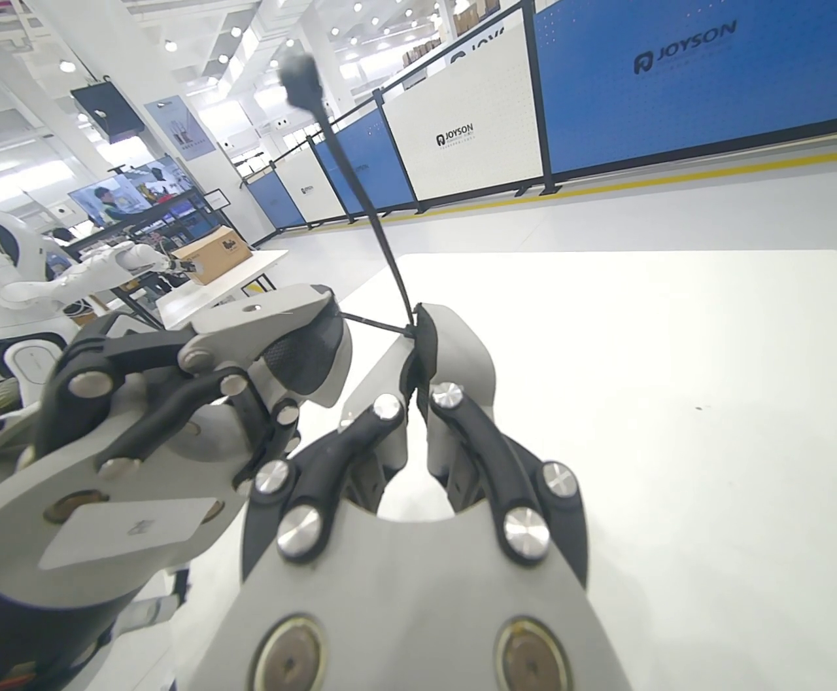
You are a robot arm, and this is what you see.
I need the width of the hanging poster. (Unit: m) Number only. 0.46
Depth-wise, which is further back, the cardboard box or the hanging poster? hanging poster
